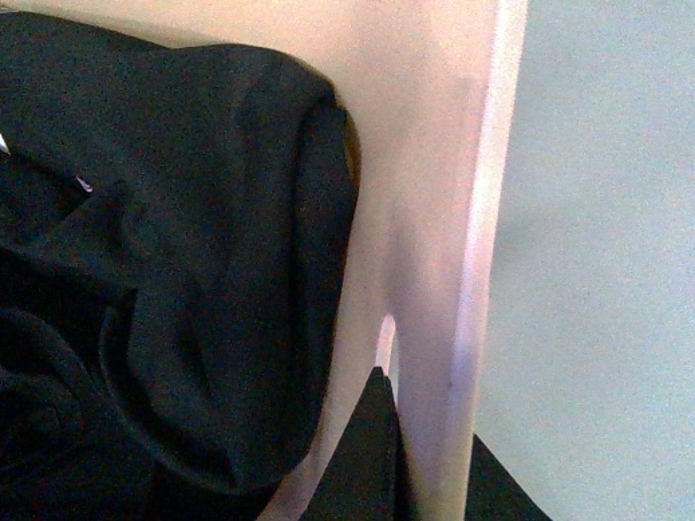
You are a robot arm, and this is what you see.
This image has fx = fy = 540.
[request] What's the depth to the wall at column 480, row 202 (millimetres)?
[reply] 64 millimetres
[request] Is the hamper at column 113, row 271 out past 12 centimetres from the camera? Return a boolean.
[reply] true
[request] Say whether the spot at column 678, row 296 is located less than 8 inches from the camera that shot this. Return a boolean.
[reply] false
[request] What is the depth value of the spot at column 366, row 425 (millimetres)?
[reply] 78 millimetres
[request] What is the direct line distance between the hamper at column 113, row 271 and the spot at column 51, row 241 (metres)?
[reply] 0.03 metres
